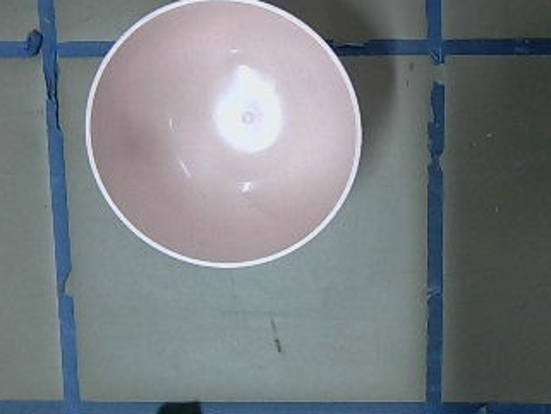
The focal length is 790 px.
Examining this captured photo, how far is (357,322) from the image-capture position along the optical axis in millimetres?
522

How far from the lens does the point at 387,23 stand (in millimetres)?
473

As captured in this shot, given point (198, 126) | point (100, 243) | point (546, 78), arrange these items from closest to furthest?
point (546, 78) → point (198, 126) → point (100, 243)

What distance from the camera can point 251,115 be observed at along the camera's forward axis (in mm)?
493

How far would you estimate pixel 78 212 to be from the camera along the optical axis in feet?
1.745

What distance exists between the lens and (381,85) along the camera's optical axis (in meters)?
0.483

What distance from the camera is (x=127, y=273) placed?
1.761 feet

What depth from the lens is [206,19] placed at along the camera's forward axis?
1.472 ft

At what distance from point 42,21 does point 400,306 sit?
0.287 metres

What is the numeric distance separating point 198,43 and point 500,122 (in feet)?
0.622

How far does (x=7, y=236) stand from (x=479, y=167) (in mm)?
305

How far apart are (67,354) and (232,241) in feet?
0.520

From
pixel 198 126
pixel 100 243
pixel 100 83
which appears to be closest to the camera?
pixel 100 83

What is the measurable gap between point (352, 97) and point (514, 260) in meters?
0.160

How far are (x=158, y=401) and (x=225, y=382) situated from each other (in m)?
0.047

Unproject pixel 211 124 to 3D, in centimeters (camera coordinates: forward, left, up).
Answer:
(49.8, 3.9, 5.1)

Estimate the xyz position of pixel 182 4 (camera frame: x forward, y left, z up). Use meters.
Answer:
(0.422, 0.049, 0.107)

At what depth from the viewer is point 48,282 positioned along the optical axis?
546mm

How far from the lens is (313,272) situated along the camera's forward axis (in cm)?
51.8

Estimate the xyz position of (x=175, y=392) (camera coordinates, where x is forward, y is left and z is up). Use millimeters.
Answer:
(552, 64, -121)

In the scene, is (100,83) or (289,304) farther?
(289,304)

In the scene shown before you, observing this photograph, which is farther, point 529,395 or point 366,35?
point 529,395

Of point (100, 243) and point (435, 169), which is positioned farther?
point (100, 243)
